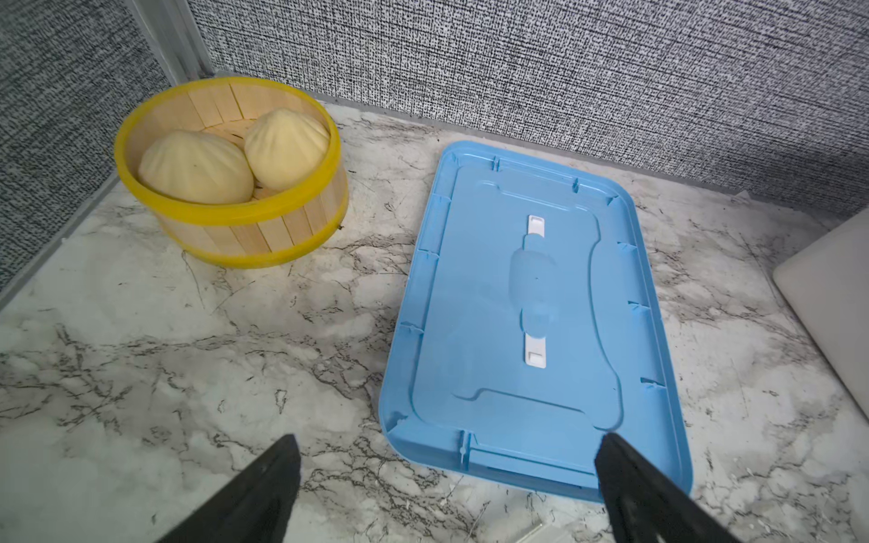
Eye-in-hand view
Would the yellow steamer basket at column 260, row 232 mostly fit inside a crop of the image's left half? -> yes
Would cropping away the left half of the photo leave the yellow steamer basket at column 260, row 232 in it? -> no
